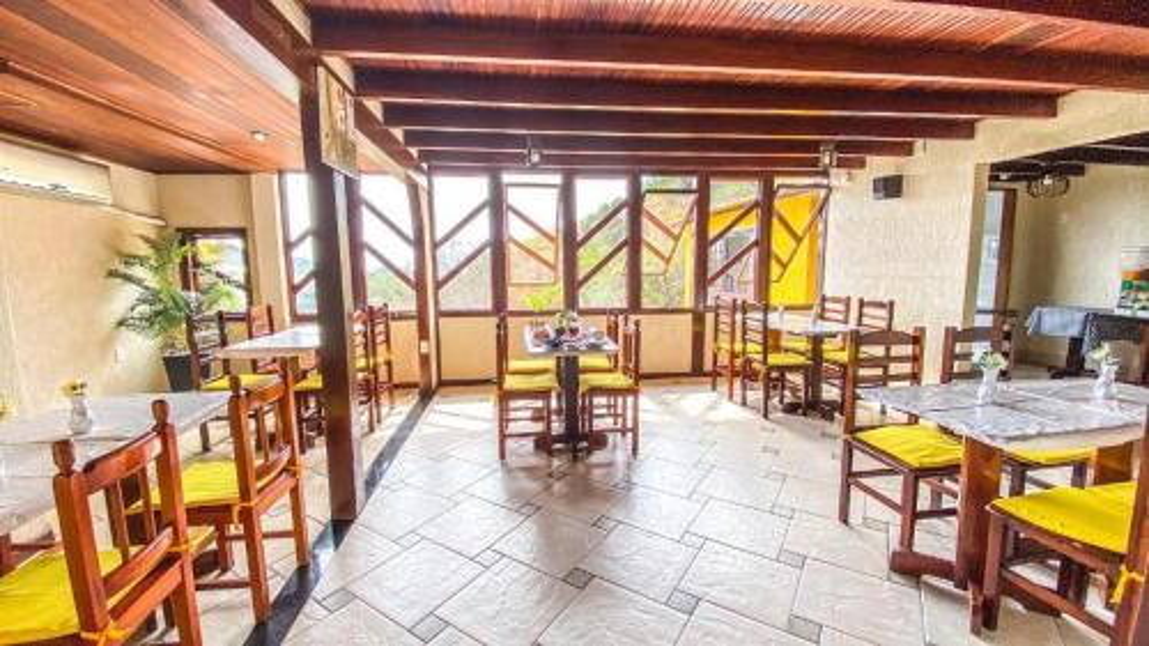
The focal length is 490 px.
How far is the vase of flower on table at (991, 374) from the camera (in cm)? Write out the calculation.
Edges: (995, 350), (979, 404)
Physical size ~ 24.3 cm
Size in the image = sqrt((995 - 979)**2 + (404 - 350)**2) = 56 px
Distance from the camera = focal length * physical size / size in the image = 490 * 24.3 / 56 = 212.6 cm
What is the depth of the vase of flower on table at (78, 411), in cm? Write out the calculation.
Edges: (75, 380), (81, 435)
Physical size ~ 20.5 cm
Size in the image = sqrt((81 - 75)**2 + (435 - 380)**2) = 55 px
Distance from the camera = focal length * physical size / size in the image = 490 * 20.5 / 55 = 182.6 cm
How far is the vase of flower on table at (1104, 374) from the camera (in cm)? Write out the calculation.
Edges: (1103, 342), (1108, 400)
Physical size ~ 25.1 cm
Size in the image = sqrt((1108 - 1103)**2 + (400 - 342)**2) = 58 px
Distance from the camera = focal length * physical size / size in the image = 490 * 25.1 / 58 = 212.1 cm
